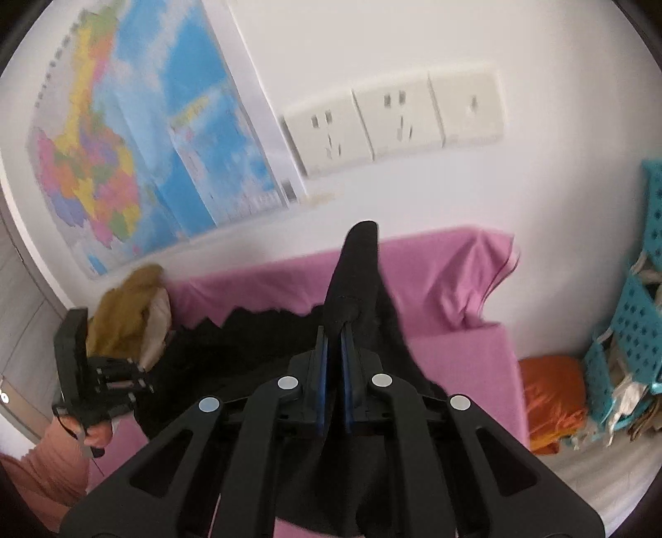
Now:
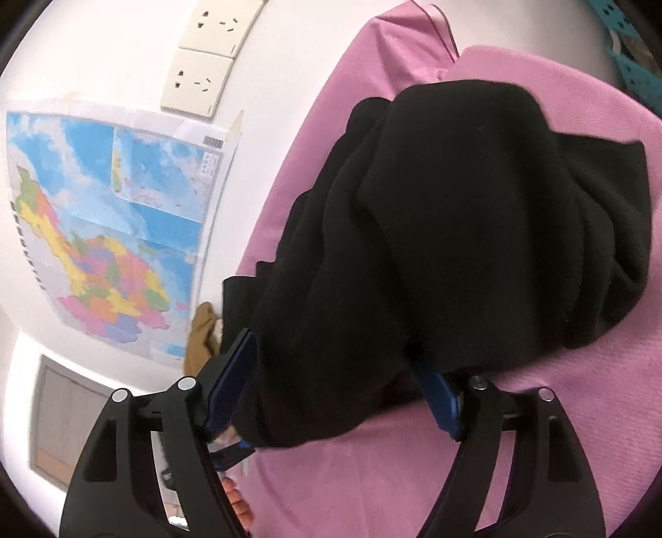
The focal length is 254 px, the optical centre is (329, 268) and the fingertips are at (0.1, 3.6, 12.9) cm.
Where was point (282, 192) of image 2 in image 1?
[294, 271]
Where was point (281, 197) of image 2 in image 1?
[289, 273]
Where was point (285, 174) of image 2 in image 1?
[308, 263]
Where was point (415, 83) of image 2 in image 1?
[451, 294]
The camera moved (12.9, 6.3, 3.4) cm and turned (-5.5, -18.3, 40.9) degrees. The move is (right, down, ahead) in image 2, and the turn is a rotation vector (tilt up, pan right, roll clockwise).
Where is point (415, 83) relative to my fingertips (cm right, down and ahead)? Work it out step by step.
Match in image 1: (451, 294)
Lens distortion: large, but it has little effect on this depth
Without the rotation = (451, 294) rotated by (5.5, 18.3, -40.9) degrees = (542, 134)
Disparity in x = 542 - 415 = 127 px
Pixels from centre = 542 - 329 = 213 px
Depth = (focal length * move right - pixels from centre * move ahead) / disparity = (254 * 12.9 - 213 * 3.4) / 127 = (3276.6 - 724.2) / 127 = 2552.4 / 127 = 20.1 cm
Right of the camera ~ 8.9 cm
Down from the camera ~ -19.2 cm
Offset = (right, down, depth) - fingertips = (8.9, -19.2, 20.1) - (0.1, 3.6, 12.9) = (8.8, -22.8, 7.2) cm
Between the fingers? no
